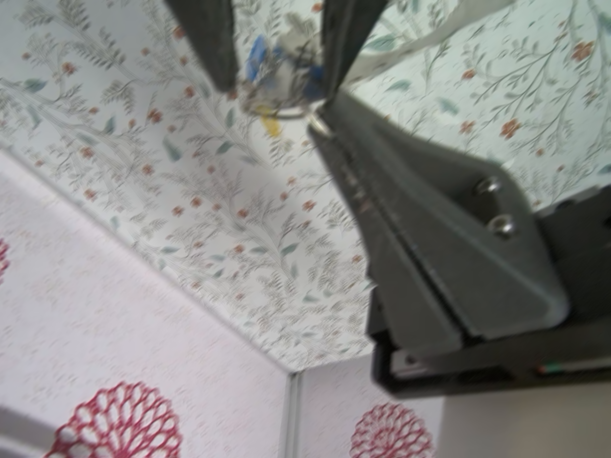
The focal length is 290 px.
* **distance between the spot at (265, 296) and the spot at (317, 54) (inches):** 20.0
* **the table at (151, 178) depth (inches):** 16.3
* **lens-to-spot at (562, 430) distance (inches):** 3.2
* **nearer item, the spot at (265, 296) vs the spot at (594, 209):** spot at (594, 209)
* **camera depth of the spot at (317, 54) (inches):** 3.9
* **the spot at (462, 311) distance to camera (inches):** 3.4
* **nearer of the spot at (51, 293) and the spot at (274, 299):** spot at (51, 293)
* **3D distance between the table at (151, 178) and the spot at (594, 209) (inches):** 18.0
